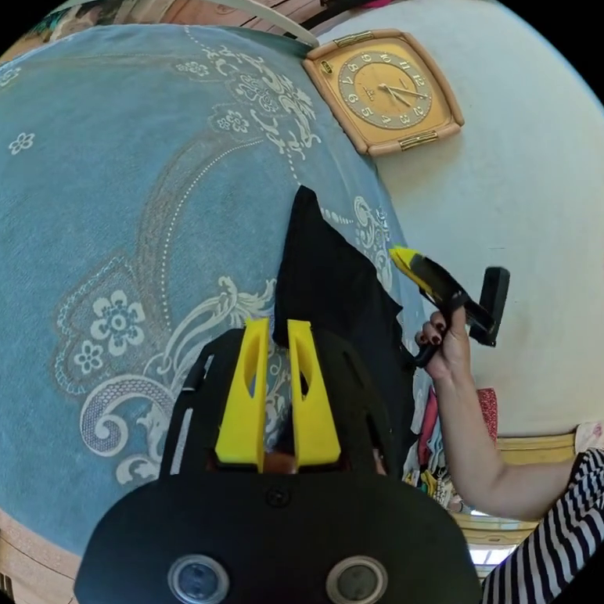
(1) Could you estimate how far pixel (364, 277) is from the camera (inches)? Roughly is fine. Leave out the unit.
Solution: 14
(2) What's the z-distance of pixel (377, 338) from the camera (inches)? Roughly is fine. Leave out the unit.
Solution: 15
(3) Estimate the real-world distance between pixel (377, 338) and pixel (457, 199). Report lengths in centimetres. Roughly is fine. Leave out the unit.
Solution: 58
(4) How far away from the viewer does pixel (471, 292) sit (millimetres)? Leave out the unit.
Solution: 737
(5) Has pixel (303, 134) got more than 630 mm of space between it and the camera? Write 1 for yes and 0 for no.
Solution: 0
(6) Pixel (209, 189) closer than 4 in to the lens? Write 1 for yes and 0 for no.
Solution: 0
